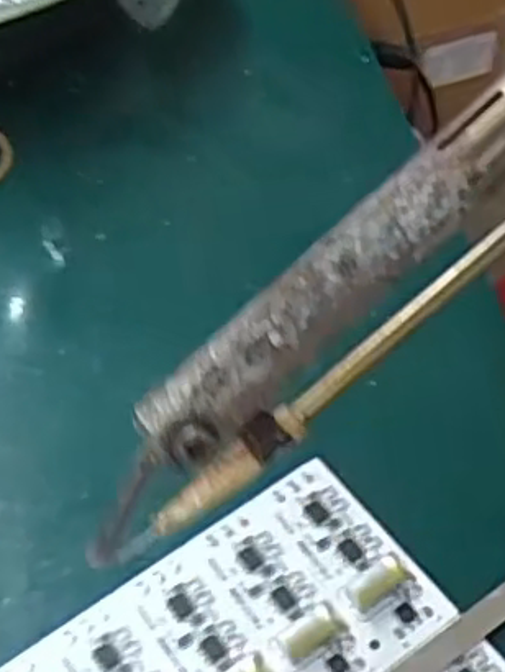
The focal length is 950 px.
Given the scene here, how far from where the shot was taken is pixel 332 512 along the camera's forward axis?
0.673 feet

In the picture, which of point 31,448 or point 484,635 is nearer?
point 484,635

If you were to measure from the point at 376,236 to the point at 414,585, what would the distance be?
84mm

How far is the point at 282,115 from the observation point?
29.2cm

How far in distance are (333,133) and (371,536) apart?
0.432ft

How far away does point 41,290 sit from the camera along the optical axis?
0.840ft

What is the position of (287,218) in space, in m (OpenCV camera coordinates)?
(0.010, -0.032, 0.270)

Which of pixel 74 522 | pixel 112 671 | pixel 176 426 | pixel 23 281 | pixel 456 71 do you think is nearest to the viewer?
pixel 176 426

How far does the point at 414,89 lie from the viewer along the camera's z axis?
0.424 metres

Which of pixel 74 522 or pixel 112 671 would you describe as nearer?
pixel 112 671

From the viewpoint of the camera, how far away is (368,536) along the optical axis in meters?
0.202

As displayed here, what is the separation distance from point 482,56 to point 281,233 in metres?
0.782

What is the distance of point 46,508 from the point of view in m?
0.214

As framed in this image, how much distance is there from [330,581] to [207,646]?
0.029 metres

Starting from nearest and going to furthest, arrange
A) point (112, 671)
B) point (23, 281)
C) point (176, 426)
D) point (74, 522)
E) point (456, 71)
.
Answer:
1. point (176, 426)
2. point (112, 671)
3. point (74, 522)
4. point (23, 281)
5. point (456, 71)

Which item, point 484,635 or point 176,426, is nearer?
point 176,426

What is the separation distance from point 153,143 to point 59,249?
4.8 cm

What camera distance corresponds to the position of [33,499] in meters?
0.216

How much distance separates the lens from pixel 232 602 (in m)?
0.193

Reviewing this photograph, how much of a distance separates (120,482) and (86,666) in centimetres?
4.4

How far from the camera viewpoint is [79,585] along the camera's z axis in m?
0.199

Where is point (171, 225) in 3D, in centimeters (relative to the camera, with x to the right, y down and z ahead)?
(-2.3, -3.0, 26.9)

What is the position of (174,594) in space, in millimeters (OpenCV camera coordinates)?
(-16, 54, 194)
